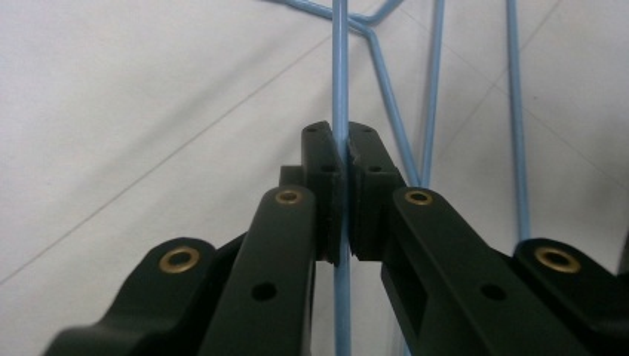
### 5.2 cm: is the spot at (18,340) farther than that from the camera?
yes

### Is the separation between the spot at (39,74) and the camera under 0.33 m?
yes

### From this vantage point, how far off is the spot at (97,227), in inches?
4.8

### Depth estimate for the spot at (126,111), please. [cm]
14.2

